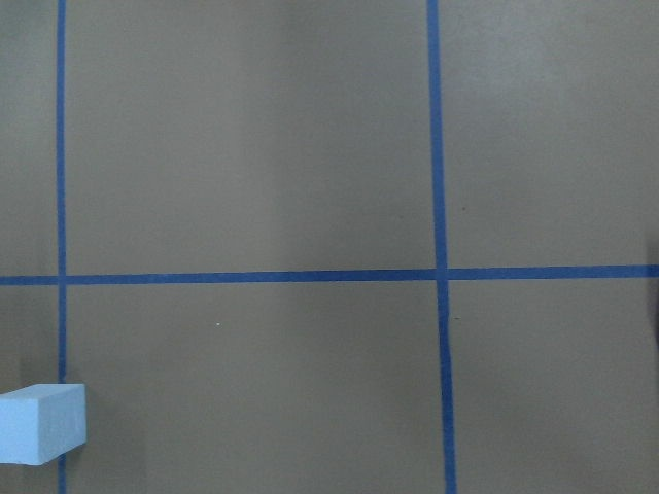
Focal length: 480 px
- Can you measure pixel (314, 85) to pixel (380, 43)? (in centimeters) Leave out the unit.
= 7.1
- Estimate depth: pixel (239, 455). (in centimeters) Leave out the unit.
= 44.8
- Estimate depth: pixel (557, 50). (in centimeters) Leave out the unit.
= 40.3
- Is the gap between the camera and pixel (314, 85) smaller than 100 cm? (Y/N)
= Y
